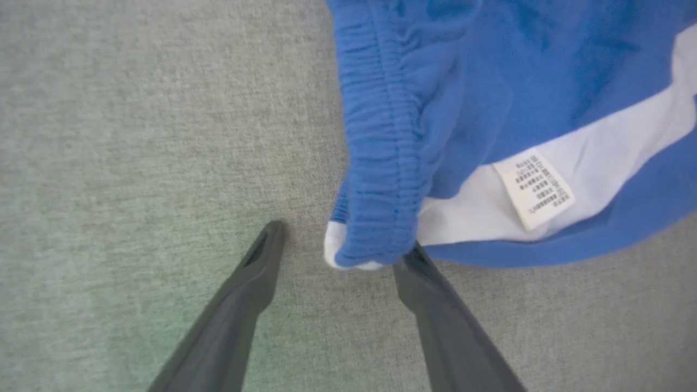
**Camera distance of the garment at x=490, y=83?**
96 millimeters.

**How far apart, point to point, are the garment at x=490, y=83 and pixel x=481, y=84?**
Somewhere around 4 millimeters.

**is the camera less than 200 millimeters away from pixel x=175, y=95**
Yes.

**depth from camera for pixel x=578, y=233**
I'd estimate 97 millimeters.

**What's the distance to pixel x=298, y=155 from the camera position?**
Looks like 95 millimeters.

**From this vantage point, how far off is pixel x=244, y=238?**
The camera is 92 millimeters from pixel x=244, y=238.

**Estimate the camera's range to pixel x=481, y=84.**
The depth is 95 millimeters.

